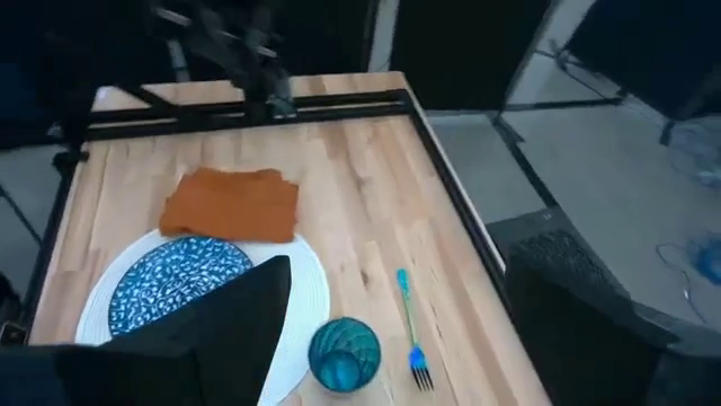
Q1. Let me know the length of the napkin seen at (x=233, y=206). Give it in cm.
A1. 23.5 centimeters.

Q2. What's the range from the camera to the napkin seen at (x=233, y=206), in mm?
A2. 691 millimeters.

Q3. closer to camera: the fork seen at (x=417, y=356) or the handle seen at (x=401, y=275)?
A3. The fork.

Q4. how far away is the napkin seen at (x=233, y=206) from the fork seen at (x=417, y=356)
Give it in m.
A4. 0.422 meters.

